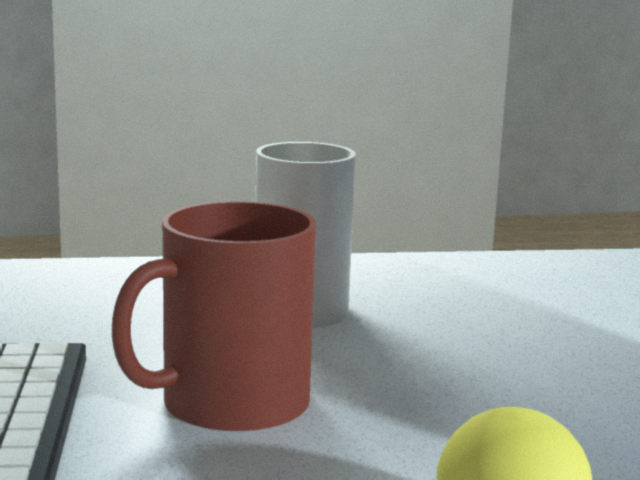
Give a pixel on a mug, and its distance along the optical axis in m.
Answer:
(228, 315), 0.572 m

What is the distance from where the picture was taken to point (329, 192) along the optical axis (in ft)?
2.35

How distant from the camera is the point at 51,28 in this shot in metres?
2.99

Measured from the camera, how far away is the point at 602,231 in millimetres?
3375

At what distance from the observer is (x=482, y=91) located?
6.894 ft

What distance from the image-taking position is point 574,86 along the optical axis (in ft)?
11.27

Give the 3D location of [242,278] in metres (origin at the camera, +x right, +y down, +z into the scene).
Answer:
(-0.040, 0.020, 0.567)

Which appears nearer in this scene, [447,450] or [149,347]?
[447,450]

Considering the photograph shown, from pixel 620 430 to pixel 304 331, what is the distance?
182 mm

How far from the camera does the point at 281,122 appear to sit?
6.749 ft

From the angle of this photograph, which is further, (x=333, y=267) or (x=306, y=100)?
(x=306, y=100)

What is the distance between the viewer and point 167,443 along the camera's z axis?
0.57 meters

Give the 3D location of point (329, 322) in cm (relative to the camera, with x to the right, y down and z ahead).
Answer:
(0.6, 5.5, 74.5)

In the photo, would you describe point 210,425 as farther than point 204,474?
Yes

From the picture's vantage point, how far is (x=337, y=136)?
2082 mm

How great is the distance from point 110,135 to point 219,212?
1.43 meters

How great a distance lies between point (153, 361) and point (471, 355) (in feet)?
0.66

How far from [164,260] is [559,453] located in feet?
0.75
